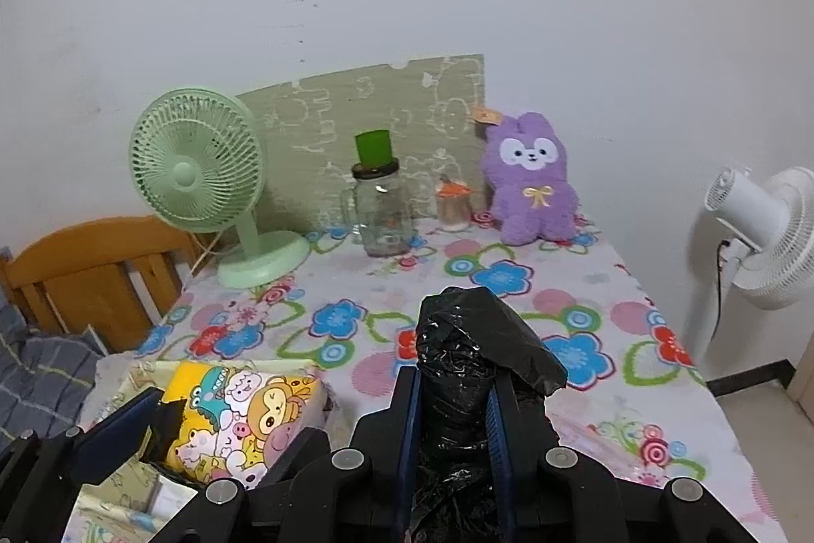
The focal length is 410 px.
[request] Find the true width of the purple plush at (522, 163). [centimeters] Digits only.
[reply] 11.8
